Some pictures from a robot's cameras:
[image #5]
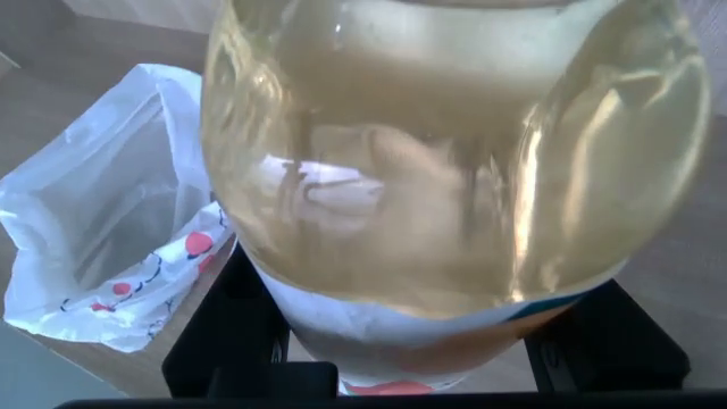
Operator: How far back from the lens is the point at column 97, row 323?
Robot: approximately 359 millimetres
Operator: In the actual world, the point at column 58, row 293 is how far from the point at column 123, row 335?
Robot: approximately 74 millimetres
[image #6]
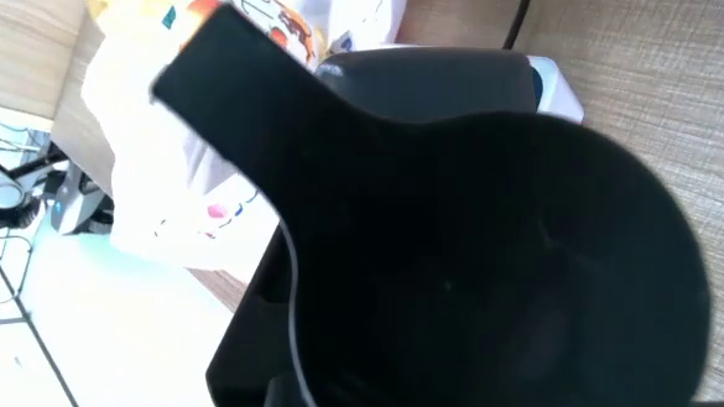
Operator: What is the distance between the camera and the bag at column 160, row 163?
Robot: approximately 342 millimetres
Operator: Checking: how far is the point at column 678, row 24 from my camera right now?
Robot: approximately 194 millimetres
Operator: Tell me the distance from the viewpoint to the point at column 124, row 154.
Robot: approximately 322 millimetres
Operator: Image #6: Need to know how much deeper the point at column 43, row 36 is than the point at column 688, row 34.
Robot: approximately 381 millimetres
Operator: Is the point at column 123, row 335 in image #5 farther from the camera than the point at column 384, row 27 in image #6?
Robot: yes
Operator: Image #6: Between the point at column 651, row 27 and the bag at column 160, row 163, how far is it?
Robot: approximately 351 millimetres
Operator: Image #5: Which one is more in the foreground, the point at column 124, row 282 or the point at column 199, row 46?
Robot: the point at column 124, row 282
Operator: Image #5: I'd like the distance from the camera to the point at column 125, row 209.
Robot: approximately 457 millimetres
